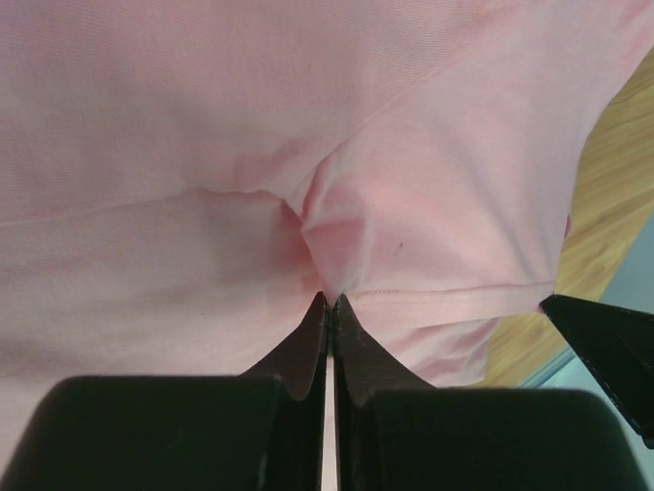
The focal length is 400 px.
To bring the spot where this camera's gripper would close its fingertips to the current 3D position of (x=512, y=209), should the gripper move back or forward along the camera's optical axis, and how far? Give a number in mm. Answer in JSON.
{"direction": "forward", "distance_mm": 39}

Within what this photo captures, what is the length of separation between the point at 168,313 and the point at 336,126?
8.1cm

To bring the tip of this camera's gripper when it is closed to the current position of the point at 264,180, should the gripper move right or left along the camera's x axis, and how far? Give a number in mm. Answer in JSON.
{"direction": "left", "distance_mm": 20}

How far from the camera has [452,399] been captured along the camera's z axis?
32 mm

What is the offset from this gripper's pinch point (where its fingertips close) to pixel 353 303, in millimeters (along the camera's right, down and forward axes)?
(9, 2, 15)

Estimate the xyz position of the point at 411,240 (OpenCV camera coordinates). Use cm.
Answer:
(3.1, -0.3, 15.9)

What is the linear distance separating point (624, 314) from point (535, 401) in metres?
0.234

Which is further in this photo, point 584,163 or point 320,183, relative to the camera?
point 584,163

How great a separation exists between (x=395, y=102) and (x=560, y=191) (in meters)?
0.129

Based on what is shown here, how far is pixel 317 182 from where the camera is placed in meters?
0.131

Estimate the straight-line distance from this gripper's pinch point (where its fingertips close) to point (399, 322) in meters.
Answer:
0.053

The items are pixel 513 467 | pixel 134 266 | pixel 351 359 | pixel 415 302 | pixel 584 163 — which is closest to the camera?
pixel 513 467

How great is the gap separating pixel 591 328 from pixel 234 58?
231 millimetres

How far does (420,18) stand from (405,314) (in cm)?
12.0

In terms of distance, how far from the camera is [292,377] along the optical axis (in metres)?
0.074

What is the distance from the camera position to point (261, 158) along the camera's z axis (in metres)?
0.115

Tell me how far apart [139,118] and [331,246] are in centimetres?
7.3

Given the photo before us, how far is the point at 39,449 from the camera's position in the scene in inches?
1.18

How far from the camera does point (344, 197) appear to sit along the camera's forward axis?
0.454ft

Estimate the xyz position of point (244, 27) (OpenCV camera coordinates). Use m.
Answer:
(-0.021, -0.053, 0.094)

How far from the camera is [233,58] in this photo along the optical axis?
9.7 centimetres

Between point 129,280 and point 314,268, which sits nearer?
point 129,280

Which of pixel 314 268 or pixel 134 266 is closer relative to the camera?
pixel 134 266

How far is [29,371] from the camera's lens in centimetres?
11.2

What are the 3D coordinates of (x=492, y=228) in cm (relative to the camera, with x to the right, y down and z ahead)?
(7.3, -0.9, 18.4)

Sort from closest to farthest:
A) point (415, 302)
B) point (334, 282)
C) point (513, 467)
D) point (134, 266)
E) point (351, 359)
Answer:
point (513, 467), point (351, 359), point (134, 266), point (334, 282), point (415, 302)

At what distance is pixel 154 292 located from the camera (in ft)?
0.401
